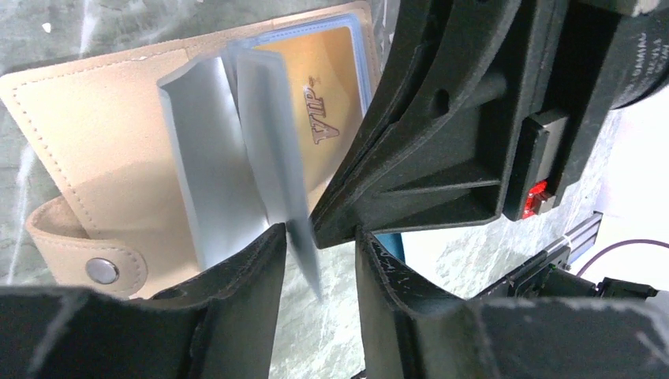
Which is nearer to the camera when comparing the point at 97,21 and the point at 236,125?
the point at 97,21

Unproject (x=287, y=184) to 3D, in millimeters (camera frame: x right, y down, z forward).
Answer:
(-18, -3, 135)

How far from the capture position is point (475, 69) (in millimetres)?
95

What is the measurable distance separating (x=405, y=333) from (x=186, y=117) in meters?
0.115

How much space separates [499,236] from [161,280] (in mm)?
354

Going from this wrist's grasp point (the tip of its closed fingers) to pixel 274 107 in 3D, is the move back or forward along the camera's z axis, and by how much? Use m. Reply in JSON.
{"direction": "back", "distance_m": 0.029}

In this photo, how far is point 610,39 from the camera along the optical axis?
8.9cm

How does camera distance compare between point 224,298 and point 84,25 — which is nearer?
point 224,298

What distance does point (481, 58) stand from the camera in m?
0.093

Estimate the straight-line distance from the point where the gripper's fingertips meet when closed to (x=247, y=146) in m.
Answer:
0.049

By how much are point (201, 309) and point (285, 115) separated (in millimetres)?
77

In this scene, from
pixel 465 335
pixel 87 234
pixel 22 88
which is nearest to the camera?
pixel 465 335

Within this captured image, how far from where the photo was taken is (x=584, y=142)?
0.372 feet

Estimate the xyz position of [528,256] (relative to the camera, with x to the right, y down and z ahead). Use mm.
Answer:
(269, 89, 468)

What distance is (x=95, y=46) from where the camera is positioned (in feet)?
0.390

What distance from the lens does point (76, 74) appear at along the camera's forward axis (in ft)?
0.383

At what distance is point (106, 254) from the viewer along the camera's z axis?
0.333ft

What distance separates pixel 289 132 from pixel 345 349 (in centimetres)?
19.9

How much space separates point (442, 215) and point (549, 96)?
0.199 feet

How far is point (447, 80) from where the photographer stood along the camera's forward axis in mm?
104

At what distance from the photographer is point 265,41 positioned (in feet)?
0.489

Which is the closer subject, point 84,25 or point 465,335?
point 465,335

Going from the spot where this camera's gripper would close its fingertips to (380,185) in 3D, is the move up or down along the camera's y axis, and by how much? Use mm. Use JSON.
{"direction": "up", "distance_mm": 20}

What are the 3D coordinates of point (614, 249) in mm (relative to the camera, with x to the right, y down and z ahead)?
(561, 116, 673)

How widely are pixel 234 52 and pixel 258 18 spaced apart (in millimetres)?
23

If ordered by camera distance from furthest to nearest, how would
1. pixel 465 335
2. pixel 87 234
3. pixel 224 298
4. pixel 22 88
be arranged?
pixel 87 234 > pixel 22 88 > pixel 224 298 > pixel 465 335

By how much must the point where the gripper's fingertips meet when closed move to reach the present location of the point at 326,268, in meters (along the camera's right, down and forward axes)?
(0.001, 0.032, 0.073)
